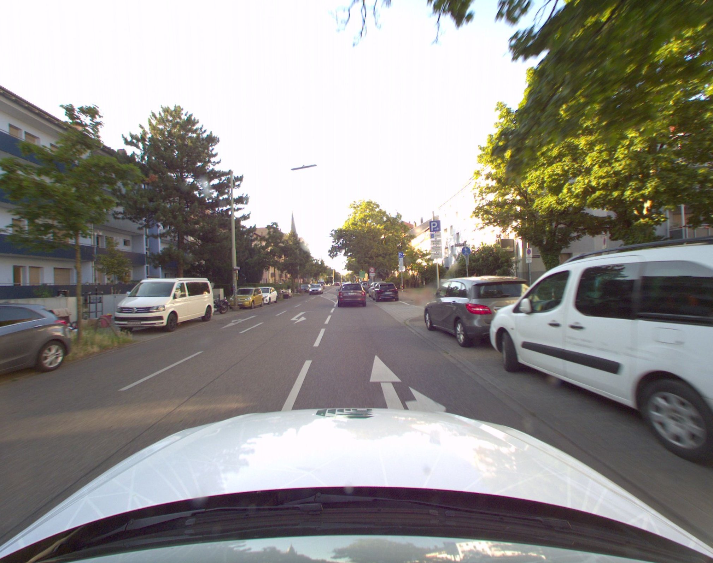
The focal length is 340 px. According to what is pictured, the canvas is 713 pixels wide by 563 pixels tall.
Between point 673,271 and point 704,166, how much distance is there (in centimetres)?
1364

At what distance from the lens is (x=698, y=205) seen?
48.5ft

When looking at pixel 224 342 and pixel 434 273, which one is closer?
pixel 224 342

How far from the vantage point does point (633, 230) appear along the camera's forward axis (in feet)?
51.6

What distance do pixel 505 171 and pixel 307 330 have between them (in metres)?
7.85

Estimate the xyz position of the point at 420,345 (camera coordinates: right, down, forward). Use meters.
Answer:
(1.49, 1.49, 8.22)

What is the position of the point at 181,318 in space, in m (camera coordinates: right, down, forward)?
(-6.90, 1.42, 13.08)

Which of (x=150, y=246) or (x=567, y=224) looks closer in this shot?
(x=567, y=224)

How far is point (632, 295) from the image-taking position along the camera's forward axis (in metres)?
3.41

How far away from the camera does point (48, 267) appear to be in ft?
70.2

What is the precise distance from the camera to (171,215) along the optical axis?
21873 millimetres

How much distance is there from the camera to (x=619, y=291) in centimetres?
359

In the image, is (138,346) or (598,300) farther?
(138,346)

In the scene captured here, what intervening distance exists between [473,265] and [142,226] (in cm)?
2616

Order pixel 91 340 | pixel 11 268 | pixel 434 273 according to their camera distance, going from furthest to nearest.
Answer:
1. pixel 434 273
2. pixel 11 268
3. pixel 91 340

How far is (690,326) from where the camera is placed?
290cm

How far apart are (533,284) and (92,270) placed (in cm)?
2886

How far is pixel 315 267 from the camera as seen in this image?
217ft

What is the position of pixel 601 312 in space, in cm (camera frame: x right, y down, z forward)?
(256, 32, 374)

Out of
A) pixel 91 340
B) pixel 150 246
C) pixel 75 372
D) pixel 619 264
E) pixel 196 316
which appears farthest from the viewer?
pixel 150 246

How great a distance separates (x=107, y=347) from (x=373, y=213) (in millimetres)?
43775

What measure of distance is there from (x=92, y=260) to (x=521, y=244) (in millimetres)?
32478

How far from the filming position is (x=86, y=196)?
867 cm
